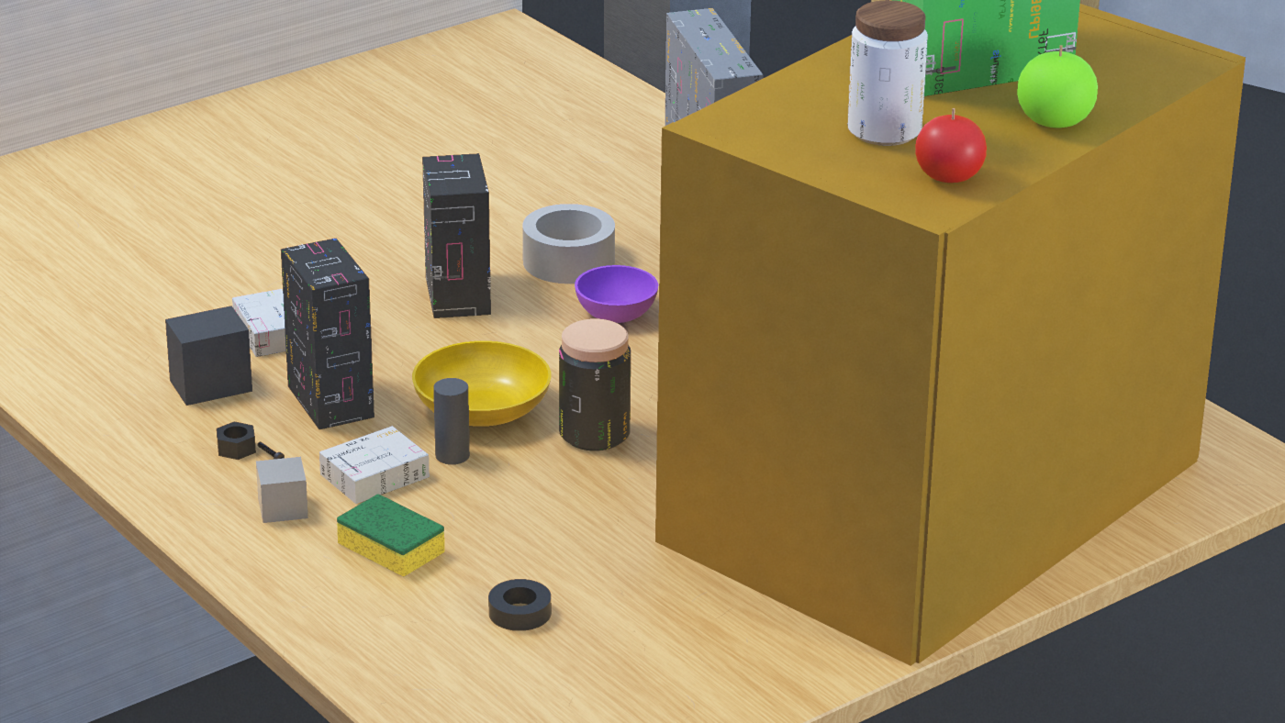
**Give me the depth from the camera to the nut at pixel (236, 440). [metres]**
Approximately 3.21 m.

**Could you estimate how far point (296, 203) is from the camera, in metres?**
Approximately 3.72 m.

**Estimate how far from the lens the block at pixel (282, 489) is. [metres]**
Approximately 3.10 m.

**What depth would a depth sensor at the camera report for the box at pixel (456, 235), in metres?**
Approximately 3.43 m.

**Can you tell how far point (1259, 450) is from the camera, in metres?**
Approximately 3.25 m.

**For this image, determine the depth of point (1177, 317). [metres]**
Approximately 3.08 m.

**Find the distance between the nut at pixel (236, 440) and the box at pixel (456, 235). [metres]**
Approximately 0.38 m.

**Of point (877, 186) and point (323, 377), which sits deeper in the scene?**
Point (323, 377).

